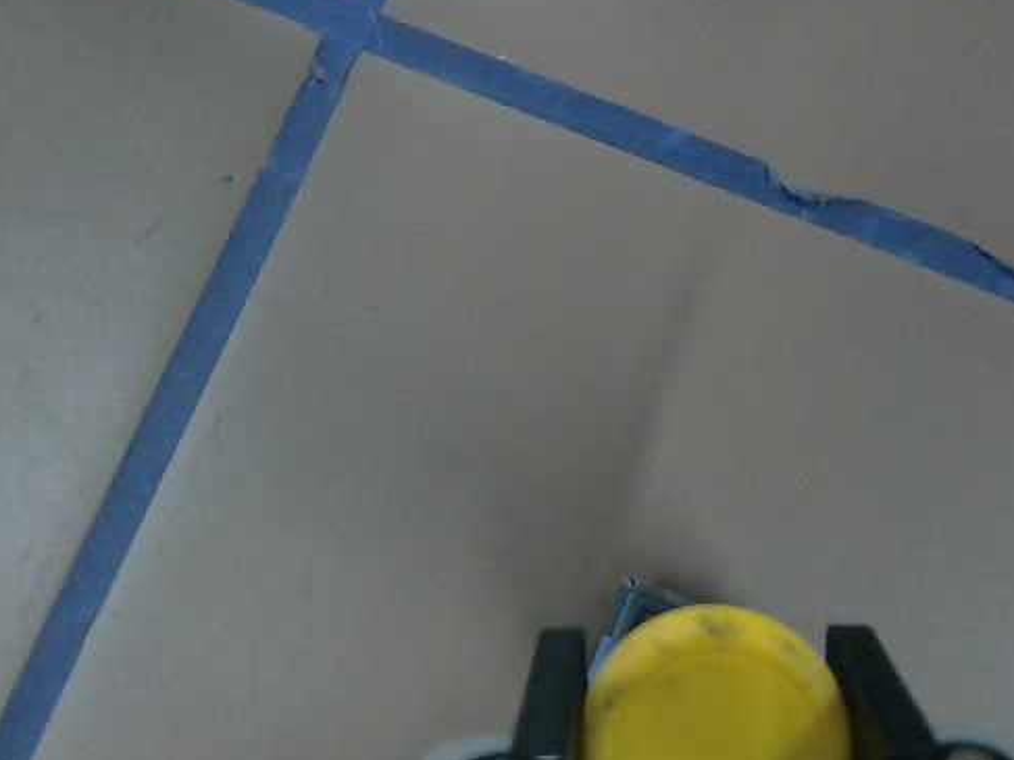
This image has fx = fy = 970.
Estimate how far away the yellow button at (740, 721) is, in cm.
13.8
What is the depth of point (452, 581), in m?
0.21
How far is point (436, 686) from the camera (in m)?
0.21
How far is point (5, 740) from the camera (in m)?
0.21
